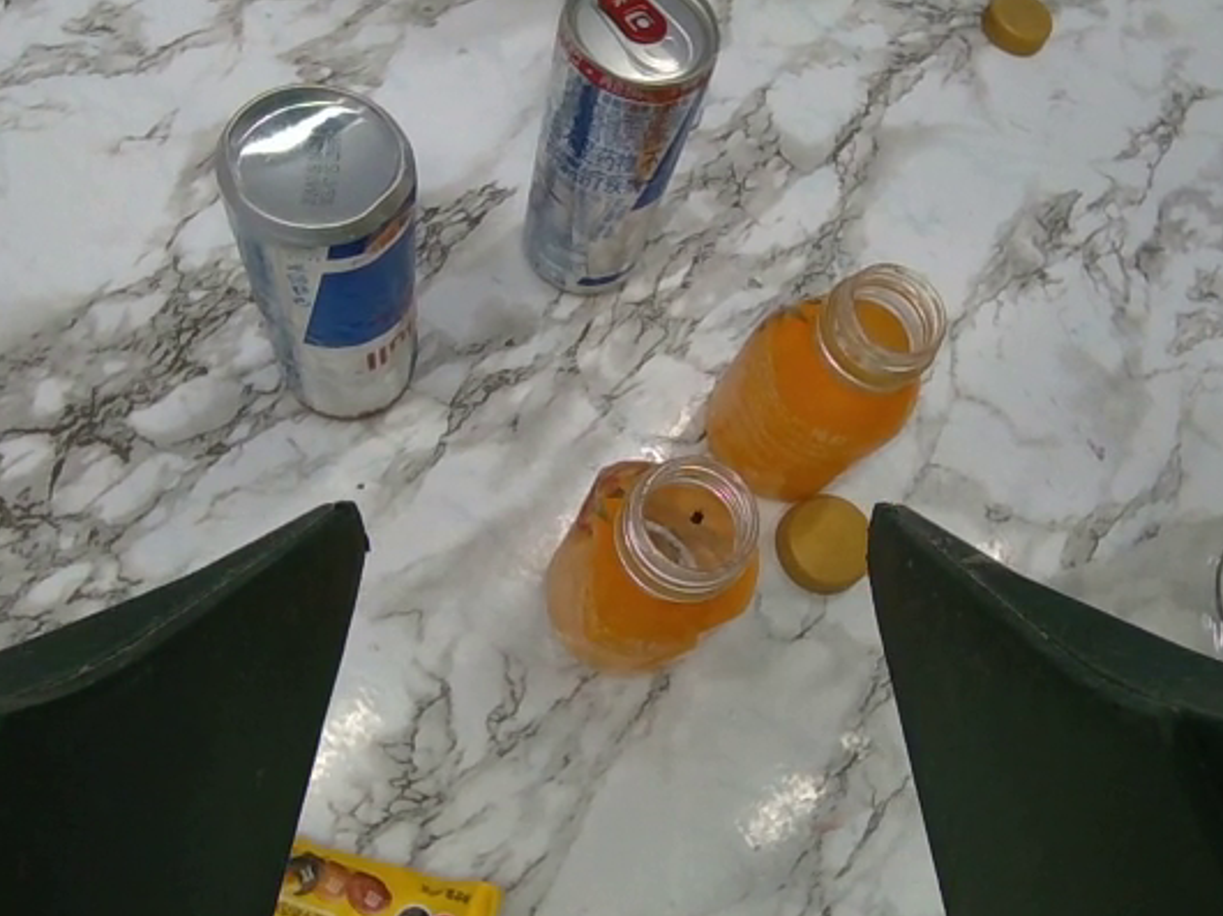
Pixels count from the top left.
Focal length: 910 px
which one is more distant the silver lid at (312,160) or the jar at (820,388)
That would be the jar.
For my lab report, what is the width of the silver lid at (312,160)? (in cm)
Looks like 5.0 cm.
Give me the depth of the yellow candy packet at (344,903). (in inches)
It's roughly 10.9 in from the lens.
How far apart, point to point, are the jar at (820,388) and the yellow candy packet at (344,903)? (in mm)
It comes to 222 mm.
